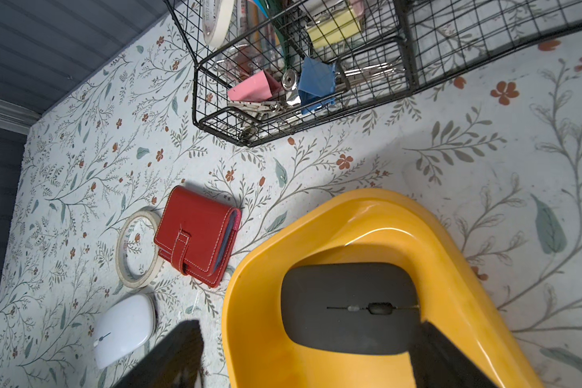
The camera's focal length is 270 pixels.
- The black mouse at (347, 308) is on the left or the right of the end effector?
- right
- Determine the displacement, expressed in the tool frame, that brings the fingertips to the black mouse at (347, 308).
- right 2.7 cm, down 7.5 cm, forward 7.3 cm
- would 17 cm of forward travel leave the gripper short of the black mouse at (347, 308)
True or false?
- false
